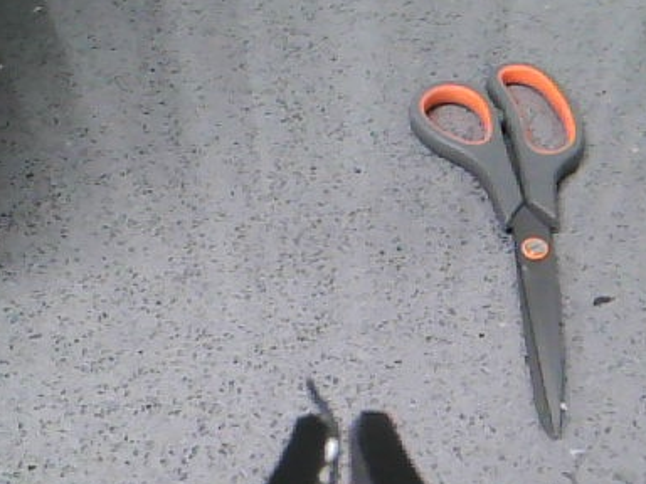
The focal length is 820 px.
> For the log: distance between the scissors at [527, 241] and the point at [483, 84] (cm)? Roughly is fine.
11
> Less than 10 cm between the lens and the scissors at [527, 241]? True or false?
false
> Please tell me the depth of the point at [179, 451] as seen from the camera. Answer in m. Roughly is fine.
0.29
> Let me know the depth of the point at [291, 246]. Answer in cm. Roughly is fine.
35
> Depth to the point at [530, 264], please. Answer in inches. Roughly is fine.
13
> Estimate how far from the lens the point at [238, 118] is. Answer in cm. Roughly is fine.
40
